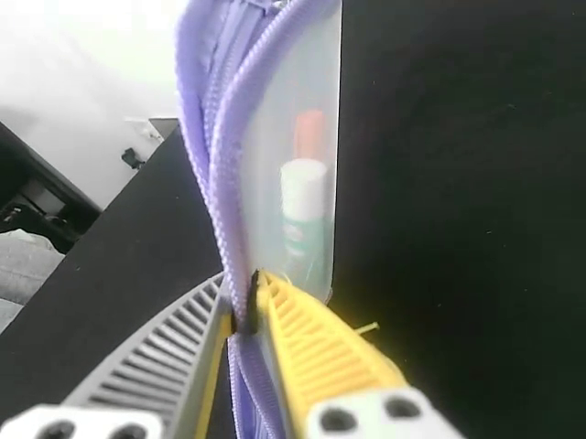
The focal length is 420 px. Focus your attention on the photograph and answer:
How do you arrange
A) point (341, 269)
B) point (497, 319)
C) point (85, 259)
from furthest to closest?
1. point (85, 259)
2. point (341, 269)
3. point (497, 319)

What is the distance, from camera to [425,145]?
1.110 ft

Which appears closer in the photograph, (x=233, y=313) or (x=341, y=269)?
(x=233, y=313)

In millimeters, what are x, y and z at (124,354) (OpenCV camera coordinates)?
(-35, 31, 92)

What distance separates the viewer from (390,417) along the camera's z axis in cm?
7.4

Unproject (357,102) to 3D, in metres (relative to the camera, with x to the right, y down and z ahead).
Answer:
(0.074, -0.110, 0.413)

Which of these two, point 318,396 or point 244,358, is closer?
point 318,396

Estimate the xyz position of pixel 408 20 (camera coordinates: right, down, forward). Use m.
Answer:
(0.138, -0.212, 0.458)

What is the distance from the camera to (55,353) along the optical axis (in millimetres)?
392

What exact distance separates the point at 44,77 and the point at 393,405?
156.6 centimetres

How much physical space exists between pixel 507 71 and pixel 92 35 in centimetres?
125.2

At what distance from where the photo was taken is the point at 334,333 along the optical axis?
99 mm

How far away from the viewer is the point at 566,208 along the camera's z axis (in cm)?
25.3

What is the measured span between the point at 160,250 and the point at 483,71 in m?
0.338

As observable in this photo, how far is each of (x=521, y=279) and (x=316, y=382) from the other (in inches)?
8.03

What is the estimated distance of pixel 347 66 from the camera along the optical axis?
0.461 meters

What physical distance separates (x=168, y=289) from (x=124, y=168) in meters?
1.406

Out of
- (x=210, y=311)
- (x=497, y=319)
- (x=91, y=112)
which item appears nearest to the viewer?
(x=210, y=311)

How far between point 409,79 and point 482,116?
9.4 centimetres

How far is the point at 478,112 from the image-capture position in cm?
33.4

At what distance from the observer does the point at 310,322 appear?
105 millimetres

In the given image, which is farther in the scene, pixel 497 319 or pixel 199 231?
pixel 199 231

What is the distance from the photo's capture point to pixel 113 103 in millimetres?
1473
